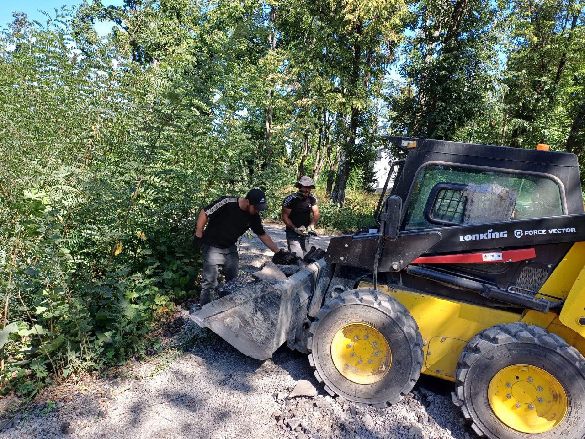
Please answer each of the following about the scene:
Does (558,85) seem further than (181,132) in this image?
Yes

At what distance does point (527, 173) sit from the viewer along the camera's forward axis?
3.04m

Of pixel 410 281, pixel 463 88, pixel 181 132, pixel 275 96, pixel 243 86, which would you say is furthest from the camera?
pixel 463 88

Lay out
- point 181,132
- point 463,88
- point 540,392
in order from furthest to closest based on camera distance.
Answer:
point 463,88 → point 181,132 → point 540,392

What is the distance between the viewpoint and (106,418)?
9.32 ft

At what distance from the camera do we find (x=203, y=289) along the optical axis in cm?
445

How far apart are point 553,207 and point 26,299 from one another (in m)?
4.66

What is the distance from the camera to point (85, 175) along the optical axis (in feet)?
11.8

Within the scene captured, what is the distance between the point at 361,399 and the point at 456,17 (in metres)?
14.3

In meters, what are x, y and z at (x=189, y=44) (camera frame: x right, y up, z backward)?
(-1.80, 3.07, -6.35)

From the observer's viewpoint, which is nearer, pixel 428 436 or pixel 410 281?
pixel 428 436

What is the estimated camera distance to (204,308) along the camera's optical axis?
356cm

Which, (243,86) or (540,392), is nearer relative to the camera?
(540,392)

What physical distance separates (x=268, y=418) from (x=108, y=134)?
3304 mm

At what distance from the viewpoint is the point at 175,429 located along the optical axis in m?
2.78

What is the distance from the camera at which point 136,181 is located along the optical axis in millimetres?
3883

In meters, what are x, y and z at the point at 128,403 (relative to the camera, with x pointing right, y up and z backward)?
(-1.38, -1.55, -3.04)

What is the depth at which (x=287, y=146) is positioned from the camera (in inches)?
244

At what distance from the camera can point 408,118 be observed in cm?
1431

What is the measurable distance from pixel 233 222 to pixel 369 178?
1789 centimetres

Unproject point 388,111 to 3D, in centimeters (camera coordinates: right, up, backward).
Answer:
(416, 468, -1570)

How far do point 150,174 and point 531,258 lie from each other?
3766 mm

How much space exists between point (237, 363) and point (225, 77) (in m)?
3.46
